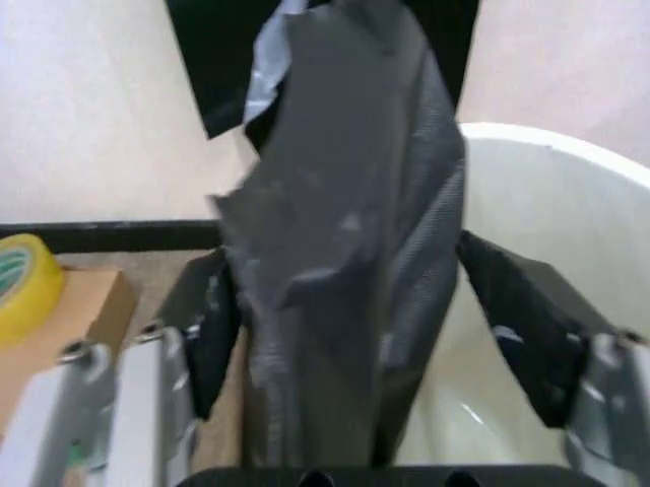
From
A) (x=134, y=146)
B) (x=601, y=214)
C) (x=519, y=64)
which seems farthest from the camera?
(x=134, y=146)

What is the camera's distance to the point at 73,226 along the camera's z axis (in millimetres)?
571

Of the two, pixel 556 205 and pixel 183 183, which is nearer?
pixel 556 205

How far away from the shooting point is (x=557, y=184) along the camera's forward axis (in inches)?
9.45

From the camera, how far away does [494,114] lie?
0.399 metres

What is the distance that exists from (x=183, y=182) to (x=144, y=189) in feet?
0.223

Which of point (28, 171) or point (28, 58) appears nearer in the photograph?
point (28, 58)

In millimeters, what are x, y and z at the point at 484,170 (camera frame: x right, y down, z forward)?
(128, -43, 254)

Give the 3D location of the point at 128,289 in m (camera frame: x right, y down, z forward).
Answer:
(-0.296, 0.053, 0.505)

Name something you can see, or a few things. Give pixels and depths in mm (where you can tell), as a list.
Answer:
- trash bin (553, 194): 244 mm
- garbage bag (345, 245)

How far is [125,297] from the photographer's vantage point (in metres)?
0.497

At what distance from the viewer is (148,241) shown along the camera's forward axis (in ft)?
1.865

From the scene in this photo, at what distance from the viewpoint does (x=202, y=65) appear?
13.01 inches

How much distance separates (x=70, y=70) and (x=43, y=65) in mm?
34

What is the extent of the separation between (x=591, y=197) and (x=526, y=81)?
191mm

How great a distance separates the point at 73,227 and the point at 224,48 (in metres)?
0.434

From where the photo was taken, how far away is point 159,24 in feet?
1.220

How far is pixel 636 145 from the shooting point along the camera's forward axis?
40.6 cm
